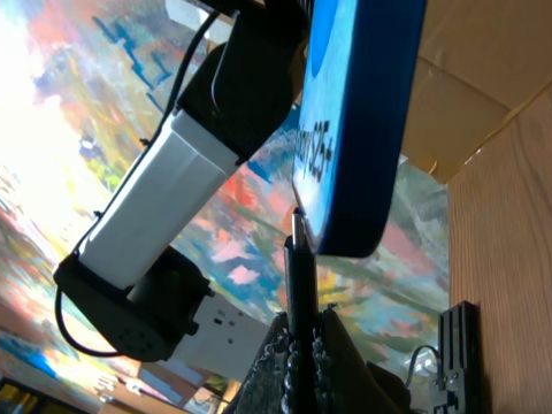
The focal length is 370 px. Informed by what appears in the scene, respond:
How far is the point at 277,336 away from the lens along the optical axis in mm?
85

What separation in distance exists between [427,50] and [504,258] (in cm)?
39.7

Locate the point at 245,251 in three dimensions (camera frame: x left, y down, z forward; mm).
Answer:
(106, 158, 1345)

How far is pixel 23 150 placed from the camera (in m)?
1.425

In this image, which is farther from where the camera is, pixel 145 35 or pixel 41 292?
pixel 41 292

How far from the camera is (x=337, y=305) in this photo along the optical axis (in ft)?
4.523

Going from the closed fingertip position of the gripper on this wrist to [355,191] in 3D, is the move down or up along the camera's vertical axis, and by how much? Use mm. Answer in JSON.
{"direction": "up", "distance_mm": 36}

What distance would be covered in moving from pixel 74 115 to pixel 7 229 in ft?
3.748

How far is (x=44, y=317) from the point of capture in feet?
8.972

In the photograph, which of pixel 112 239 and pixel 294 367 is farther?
pixel 112 239

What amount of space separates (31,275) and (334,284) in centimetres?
193.2

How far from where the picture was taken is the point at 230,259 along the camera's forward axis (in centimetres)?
141.5

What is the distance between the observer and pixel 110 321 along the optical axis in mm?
332

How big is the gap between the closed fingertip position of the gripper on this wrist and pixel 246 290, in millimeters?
1474

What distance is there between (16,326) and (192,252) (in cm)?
261.0

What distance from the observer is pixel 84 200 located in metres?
1.515

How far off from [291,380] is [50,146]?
1.531 m

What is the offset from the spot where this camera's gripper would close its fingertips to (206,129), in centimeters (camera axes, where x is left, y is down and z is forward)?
(4.4, -7.9, 12.1)

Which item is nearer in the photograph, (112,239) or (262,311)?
(112,239)

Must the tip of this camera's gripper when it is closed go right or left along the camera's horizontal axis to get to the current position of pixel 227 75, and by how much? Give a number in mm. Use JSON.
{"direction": "left", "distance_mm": 32}

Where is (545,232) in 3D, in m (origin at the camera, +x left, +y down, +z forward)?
(-0.361, 0.035, 0.477)

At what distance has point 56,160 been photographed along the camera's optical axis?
139.7cm

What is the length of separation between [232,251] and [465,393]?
1007 millimetres

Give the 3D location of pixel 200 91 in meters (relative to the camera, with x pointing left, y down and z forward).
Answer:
(0.044, -0.068, 0.223)

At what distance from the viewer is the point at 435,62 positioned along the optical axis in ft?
2.238

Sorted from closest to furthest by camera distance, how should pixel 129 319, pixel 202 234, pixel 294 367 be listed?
1. pixel 294 367
2. pixel 129 319
3. pixel 202 234

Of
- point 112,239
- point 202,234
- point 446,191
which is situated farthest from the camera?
point 202,234
